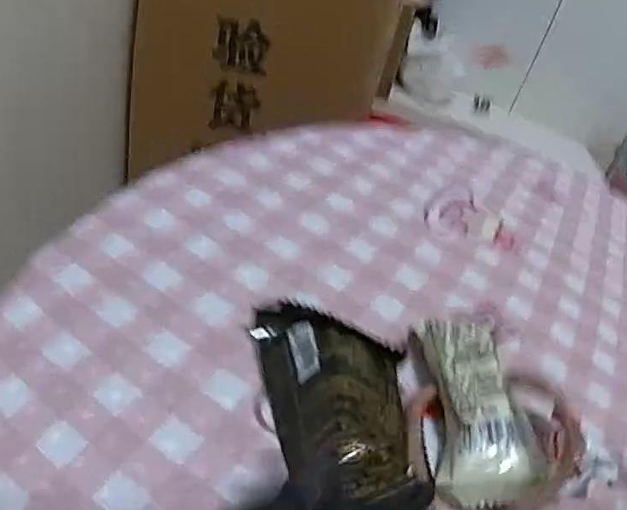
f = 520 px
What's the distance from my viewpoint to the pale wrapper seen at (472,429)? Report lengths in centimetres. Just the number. 14.7
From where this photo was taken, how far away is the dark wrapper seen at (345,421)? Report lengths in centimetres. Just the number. 13.9
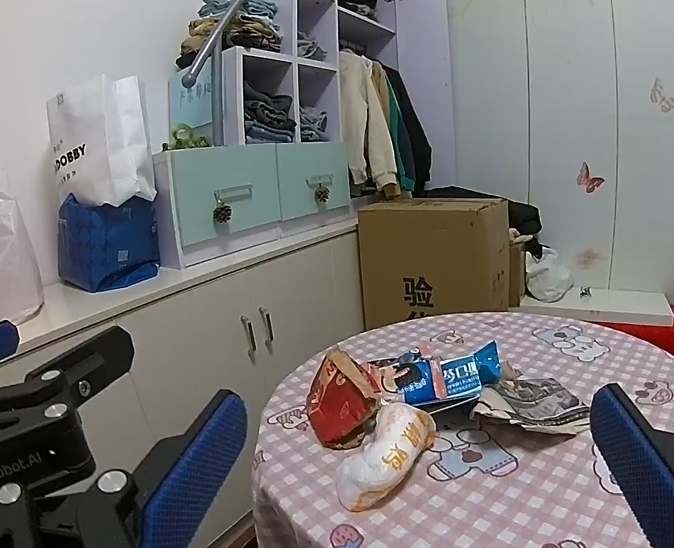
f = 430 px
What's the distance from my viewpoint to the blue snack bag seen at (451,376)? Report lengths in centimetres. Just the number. 46.5
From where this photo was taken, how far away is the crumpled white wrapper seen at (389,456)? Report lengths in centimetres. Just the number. 34.5
